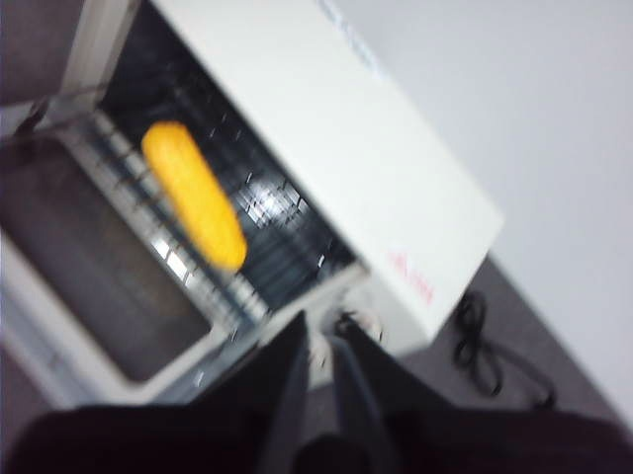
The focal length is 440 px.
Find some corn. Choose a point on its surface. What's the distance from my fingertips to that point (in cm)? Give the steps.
Where the fingertips would meet: at (323, 321), depth ≈ 13.4 cm
Corn: at (193, 195), depth ≈ 36.2 cm
Forward = object depth − fingertip depth = 36.2 − 13.4 = 22.8 cm
Right of the fingertips ≈ -10.6 cm
Down from the fingertips ≈ -5.9 cm
Distance = √(forward² + right² + down²) = √(22.8² + (-10.6)² + (-5.9)²) = 25.8 cm
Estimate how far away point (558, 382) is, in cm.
74.3
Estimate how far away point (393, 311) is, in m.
0.321
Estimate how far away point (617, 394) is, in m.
0.798
